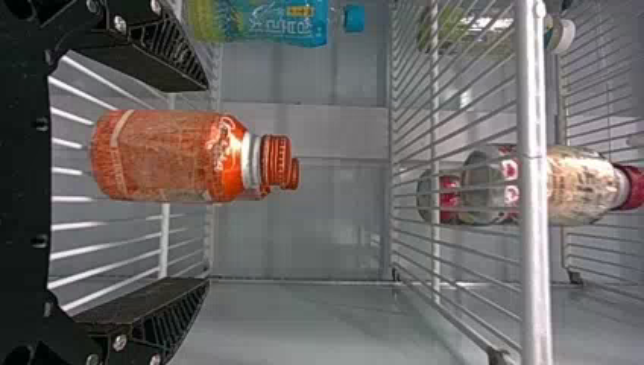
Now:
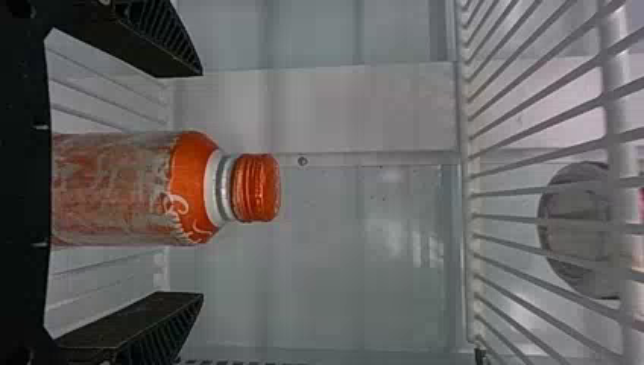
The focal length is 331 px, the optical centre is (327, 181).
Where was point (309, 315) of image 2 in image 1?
[297, 256]
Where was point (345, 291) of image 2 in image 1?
[320, 241]
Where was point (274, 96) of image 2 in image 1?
[281, 121]
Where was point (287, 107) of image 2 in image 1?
[289, 128]
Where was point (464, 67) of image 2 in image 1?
[393, 113]
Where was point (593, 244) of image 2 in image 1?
[429, 199]
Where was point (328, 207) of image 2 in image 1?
[312, 190]
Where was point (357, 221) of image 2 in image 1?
[329, 199]
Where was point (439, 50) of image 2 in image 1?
[381, 101]
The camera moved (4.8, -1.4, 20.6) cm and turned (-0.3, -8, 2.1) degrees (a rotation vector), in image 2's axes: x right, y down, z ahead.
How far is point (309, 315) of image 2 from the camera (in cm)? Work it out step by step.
Same point in image 1: (297, 256)
Lens distortion: small
With the camera's turn undone = (297, 256) rotated by (0.3, 8, -2.1) degrees = (346, 254)
Parallax in y = 254 - 315 = -61 px
Pixels from centre = 254 - 181 = 73 px
Depth = (focal length * move down - pixels from centre * move ahead) / parallax = (331 * (-1.4) - 73 * 20.6) / (-61) = (-463.4 - 1503.8) / (-61) = -1967.2 / (-61) = 32.2 cm
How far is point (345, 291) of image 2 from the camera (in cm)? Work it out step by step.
Same point in image 1: (320, 241)
Lens distortion: small
With the camera's turn undone = (320, 241) rotated by (0.3, 8, -2.1) degrees = (369, 239)
Parallax in y = 239 - 291 = -52 px
Pixels from centre = 239 - 181 = 58 px
Depth = (focal length * move down - pixels from centre * move ahead) / parallax = (331 * (-1.4) - 58 * 20.6) / (-52) = (-463.4 - 1194.8) / (-52) = -1658.2 / (-52) = 31.9 cm
